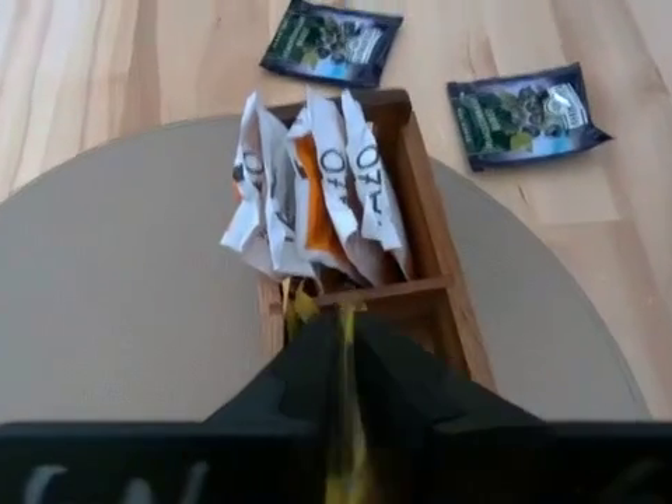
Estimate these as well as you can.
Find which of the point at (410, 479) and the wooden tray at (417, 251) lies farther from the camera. I think the wooden tray at (417, 251).
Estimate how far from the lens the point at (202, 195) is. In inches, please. The camera is 9.6 in from the point at (202, 195).
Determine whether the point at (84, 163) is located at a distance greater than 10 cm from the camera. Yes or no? yes
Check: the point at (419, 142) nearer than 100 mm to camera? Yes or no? no
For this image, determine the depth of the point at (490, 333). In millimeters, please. Roughly 215 mm.
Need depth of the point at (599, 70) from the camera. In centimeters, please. 28.0 cm or so.
